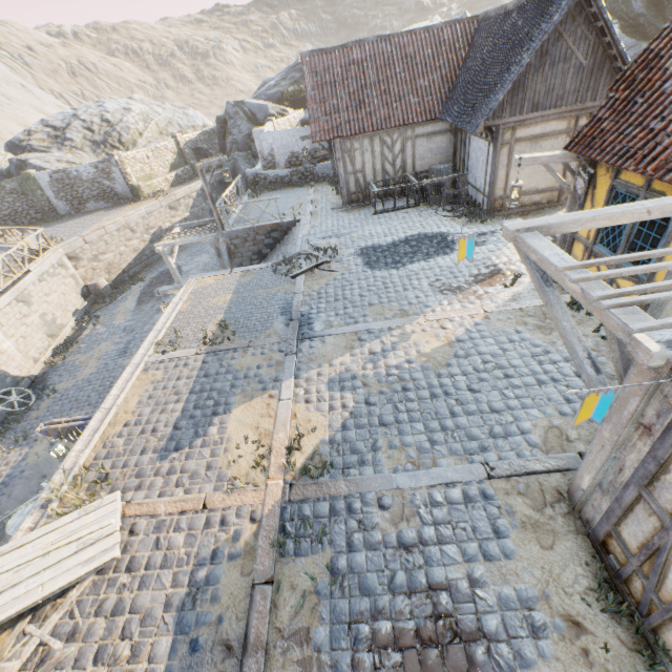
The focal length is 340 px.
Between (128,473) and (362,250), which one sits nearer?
(128,473)

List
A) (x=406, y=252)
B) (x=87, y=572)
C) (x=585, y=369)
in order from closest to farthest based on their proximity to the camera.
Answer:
(x=585, y=369) → (x=87, y=572) → (x=406, y=252)

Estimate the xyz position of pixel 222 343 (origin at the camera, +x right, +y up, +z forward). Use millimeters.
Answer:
(-3075, -213, 9070)

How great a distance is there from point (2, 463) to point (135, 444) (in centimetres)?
885

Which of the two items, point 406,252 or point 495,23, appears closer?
point 406,252

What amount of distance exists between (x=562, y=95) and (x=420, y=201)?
580cm

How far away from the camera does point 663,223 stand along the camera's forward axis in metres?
6.01

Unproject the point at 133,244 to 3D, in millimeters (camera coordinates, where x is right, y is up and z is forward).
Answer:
(-13526, 6148, 22484)

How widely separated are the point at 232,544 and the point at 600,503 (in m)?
4.90

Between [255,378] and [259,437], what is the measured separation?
1674 millimetres

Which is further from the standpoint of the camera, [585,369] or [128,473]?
[128,473]

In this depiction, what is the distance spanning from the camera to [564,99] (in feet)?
34.2

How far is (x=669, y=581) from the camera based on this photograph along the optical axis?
10.4 ft

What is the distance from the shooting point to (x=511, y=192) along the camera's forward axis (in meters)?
8.27

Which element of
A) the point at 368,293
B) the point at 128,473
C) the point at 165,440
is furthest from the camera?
the point at 368,293

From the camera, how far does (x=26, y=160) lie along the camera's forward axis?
25.6 metres

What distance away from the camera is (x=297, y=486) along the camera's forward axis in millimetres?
5500

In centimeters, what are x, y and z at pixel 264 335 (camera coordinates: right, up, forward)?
(-194, 1, 905)

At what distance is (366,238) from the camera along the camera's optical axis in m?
12.9

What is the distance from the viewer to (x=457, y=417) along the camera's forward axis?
604 cm

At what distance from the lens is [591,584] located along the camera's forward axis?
13.0ft

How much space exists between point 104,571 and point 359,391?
4957 millimetres

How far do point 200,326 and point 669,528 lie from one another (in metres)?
10.1
